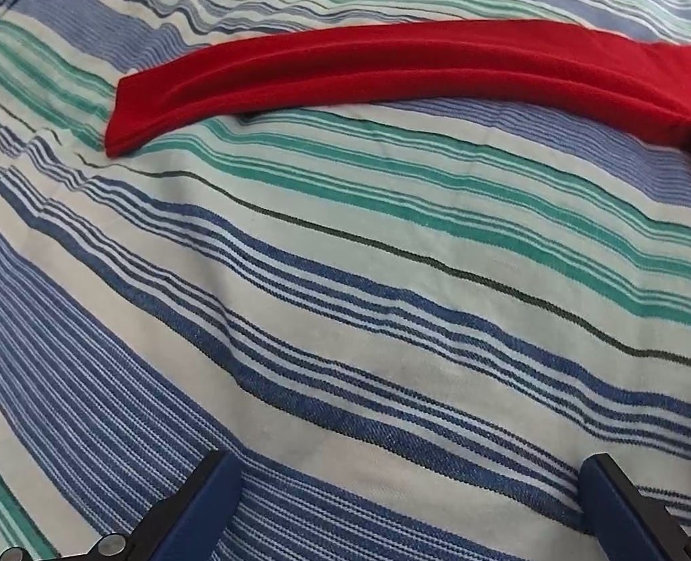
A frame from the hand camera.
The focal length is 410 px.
Estimate the real-world distance between the point at x=137, y=391 and the point at x=299, y=85. Report lengths in millimetres. Answer: The distance is about 178 millimeters.
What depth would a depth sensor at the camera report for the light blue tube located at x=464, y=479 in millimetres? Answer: I don't see any light blue tube in this image.
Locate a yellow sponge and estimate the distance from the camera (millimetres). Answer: The camera can't see the yellow sponge from here.
Locate the striped bedspread and estimate the distance from the camera (millimetres). Answer: x=345, y=333, 140 millimeters
